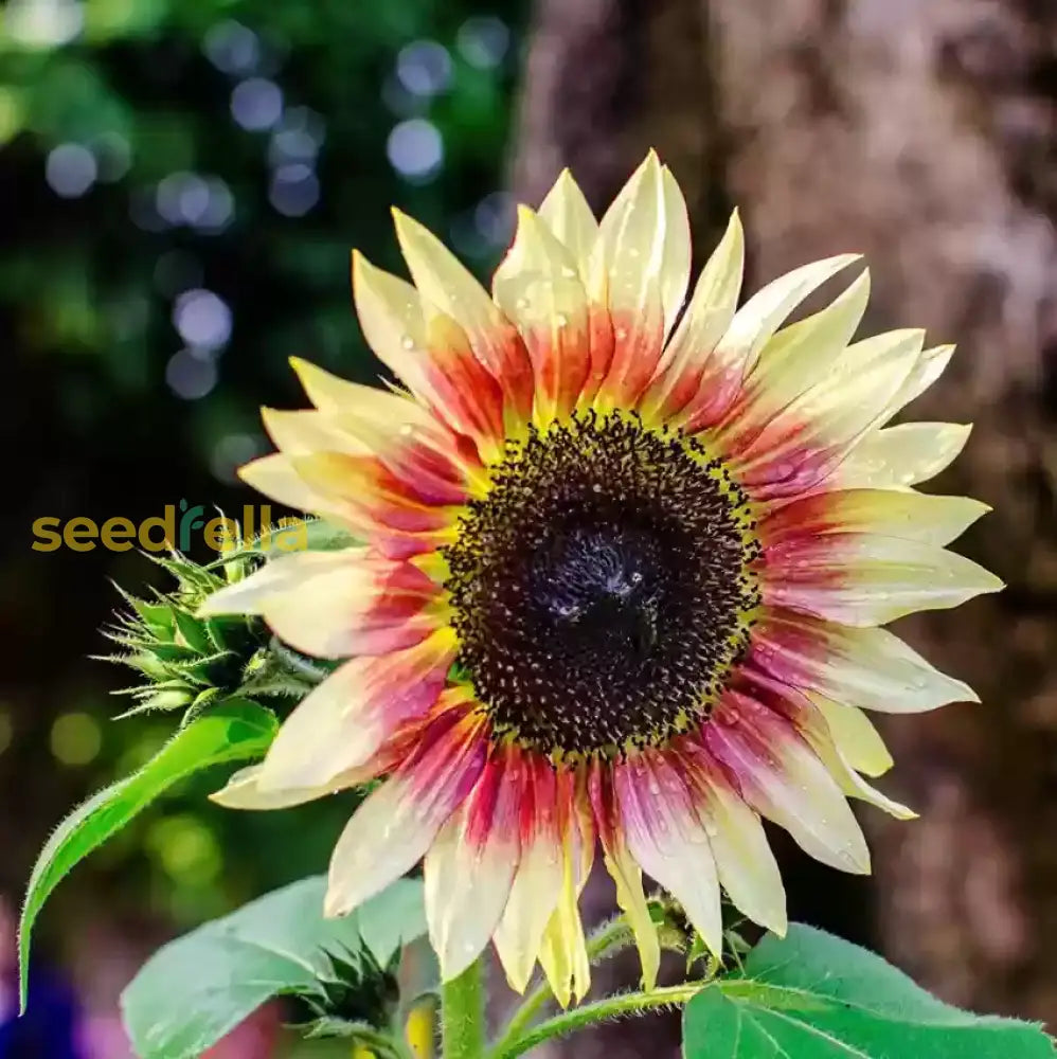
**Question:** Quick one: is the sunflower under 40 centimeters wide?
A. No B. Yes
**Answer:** B

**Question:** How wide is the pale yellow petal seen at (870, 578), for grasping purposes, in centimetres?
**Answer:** 1.7 centimeters

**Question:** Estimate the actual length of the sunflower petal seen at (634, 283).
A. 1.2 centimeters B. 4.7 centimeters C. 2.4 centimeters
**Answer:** B

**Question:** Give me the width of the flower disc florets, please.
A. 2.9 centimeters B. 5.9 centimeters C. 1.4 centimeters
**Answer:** B

